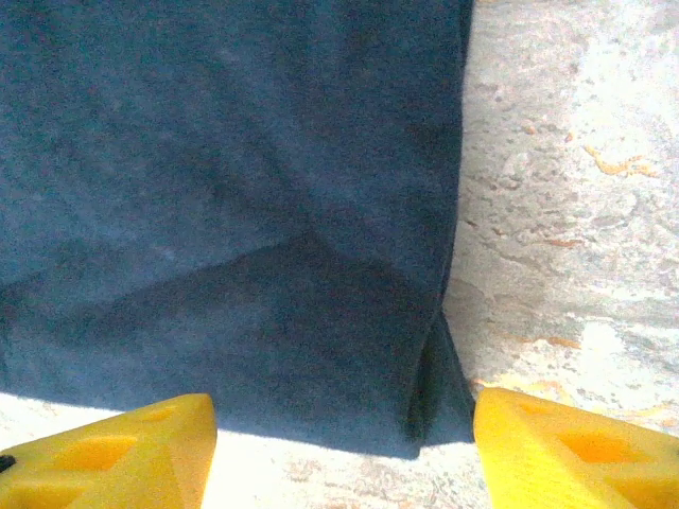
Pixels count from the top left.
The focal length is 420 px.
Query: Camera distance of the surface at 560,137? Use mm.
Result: 99
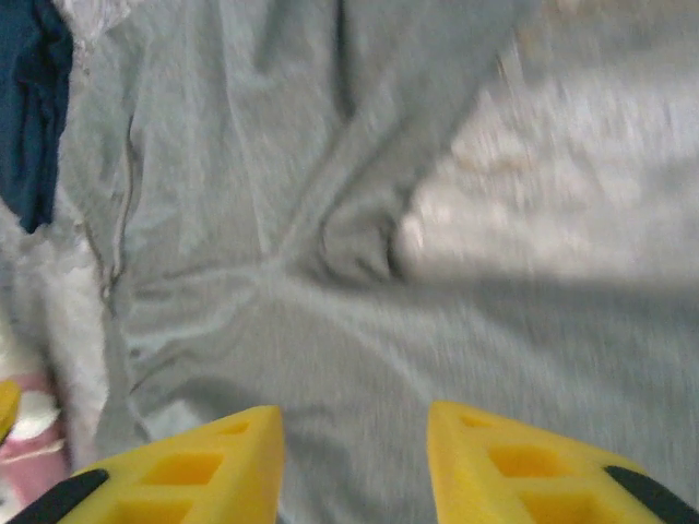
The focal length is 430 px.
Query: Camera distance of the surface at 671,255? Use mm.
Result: 153
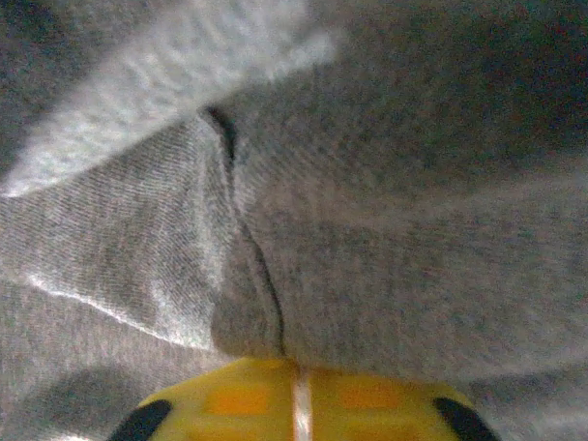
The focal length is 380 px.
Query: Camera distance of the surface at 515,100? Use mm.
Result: 73
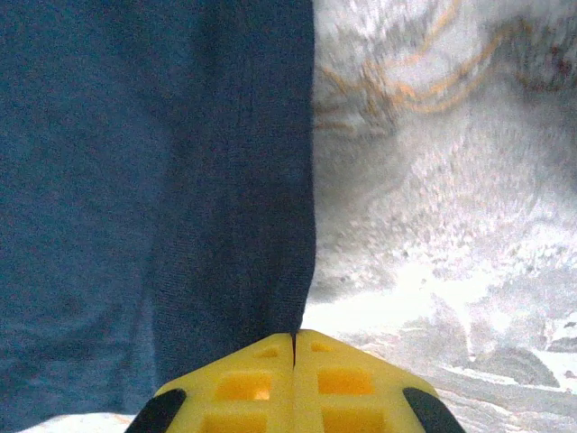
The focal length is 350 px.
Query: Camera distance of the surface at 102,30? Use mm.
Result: 108
